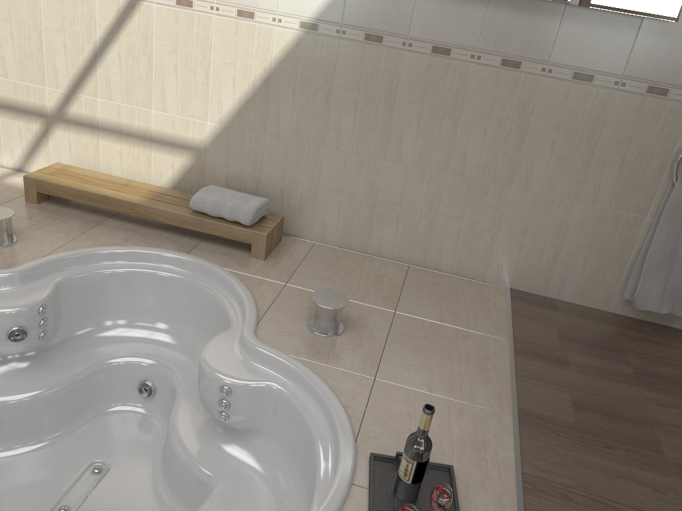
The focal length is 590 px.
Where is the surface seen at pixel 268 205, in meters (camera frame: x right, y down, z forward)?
(-0.36, -0.24, 2.91)

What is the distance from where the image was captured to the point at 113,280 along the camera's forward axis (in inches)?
104

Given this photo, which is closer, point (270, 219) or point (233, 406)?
point (233, 406)

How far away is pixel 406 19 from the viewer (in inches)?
101

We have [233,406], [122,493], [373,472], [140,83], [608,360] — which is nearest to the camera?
[373,472]

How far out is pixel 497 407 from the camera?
2.07 metres

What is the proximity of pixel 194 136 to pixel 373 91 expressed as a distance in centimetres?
96

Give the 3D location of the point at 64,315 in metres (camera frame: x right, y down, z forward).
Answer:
(-1.20, 0.26, 2.56)

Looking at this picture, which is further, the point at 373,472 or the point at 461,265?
the point at 461,265

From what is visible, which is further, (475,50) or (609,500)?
(475,50)

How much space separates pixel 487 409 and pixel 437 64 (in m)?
1.48

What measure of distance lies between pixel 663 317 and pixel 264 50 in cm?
227

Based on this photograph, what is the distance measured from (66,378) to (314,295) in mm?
1101

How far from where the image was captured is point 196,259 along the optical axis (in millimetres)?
2671

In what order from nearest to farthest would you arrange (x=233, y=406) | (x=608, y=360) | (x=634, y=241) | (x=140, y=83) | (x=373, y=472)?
(x=373, y=472) < (x=233, y=406) < (x=608, y=360) < (x=634, y=241) < (x=140, y=83)

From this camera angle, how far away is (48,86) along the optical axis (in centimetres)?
308

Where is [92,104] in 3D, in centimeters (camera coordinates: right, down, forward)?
(-129, -79, 306)

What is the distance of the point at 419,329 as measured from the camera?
96.8 inches

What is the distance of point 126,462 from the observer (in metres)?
2.41

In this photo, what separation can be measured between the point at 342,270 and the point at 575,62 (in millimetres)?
1362

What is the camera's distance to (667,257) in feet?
8.61

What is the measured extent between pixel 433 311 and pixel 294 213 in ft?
2.99

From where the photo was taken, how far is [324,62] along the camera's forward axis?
2.71m
